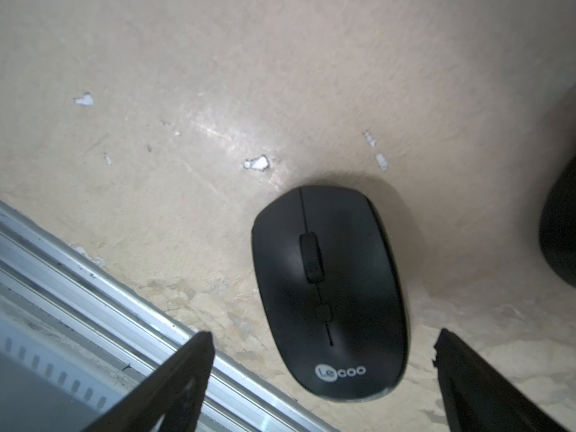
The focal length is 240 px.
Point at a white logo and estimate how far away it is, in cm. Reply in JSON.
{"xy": [327, 372], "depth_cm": 9.9}
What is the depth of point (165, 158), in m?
0.111
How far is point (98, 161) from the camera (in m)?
0.116
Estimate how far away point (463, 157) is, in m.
0.092
